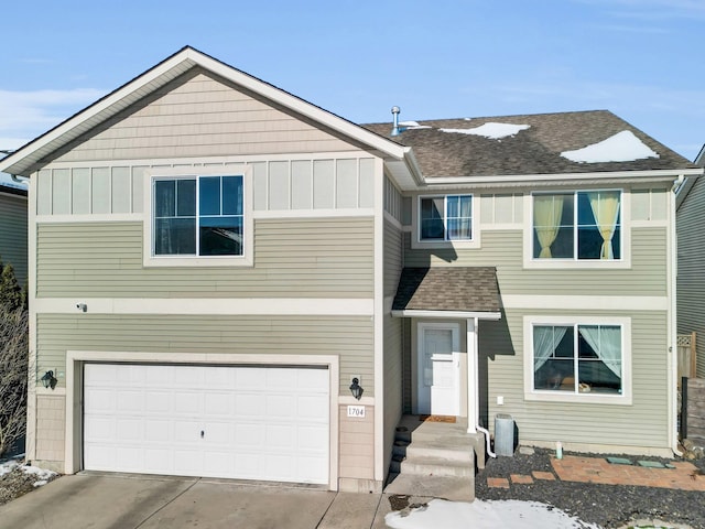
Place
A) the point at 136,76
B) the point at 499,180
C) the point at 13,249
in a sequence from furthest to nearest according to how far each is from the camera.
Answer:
1. the point at 13,249
2. the point at 499,180
3. the point at 136,76

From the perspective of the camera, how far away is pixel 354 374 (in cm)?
834

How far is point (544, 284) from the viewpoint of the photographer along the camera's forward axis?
10547mm

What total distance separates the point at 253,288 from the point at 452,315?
3.83 metres

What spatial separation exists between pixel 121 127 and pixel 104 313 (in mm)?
3535

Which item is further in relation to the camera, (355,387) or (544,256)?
(544,256)

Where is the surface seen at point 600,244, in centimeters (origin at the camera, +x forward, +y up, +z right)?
(1038, 44, 534)

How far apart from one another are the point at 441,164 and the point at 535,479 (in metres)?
6.93

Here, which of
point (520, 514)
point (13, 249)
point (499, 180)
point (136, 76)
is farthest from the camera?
point (13, 249)

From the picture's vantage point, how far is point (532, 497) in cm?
797

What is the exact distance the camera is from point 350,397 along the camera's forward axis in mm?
8297

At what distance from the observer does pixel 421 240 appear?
11.2m

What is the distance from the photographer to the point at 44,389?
9242 mm

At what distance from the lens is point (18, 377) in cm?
956

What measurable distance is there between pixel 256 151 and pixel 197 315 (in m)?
3.17

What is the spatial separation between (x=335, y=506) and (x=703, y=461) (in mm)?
7560

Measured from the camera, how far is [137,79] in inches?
344

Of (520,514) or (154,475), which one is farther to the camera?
(154,475)

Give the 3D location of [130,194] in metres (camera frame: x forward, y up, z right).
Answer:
(9.04, 1.31, -4.16)

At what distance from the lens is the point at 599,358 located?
405 inches

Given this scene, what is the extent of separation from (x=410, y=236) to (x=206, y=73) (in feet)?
18.0

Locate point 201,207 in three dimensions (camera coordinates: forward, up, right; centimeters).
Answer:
(885, 104, -278)
